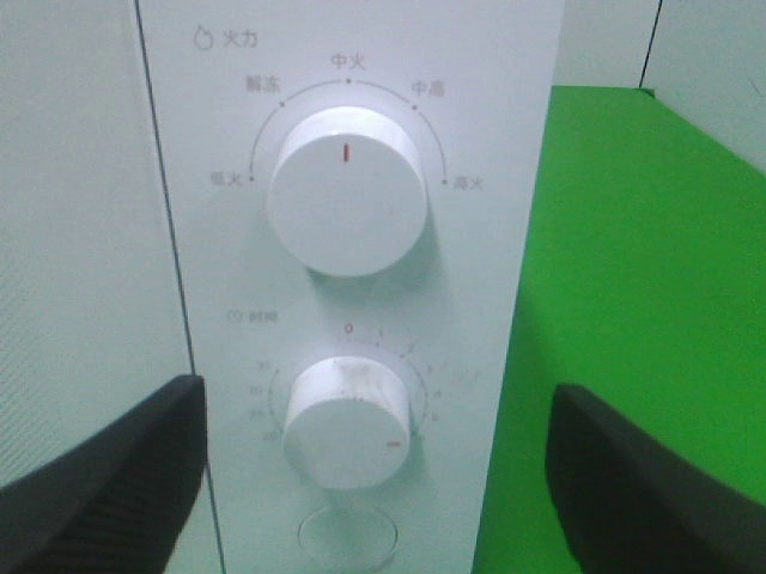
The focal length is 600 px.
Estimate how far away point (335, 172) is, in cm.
13.4
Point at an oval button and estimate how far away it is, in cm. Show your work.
Location: (347, 542)
Edge pixels: (298, 539), (396, 539)
Span in the image = 396 − 298 = 98 px
True span ≈ 3.5 cm
Distance from the camera = focal length × true span ÷ span in the image = 600 × 3.5 ÷ 98 = 21.4 cm
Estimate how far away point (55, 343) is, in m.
0.17
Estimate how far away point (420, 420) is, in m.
0.19
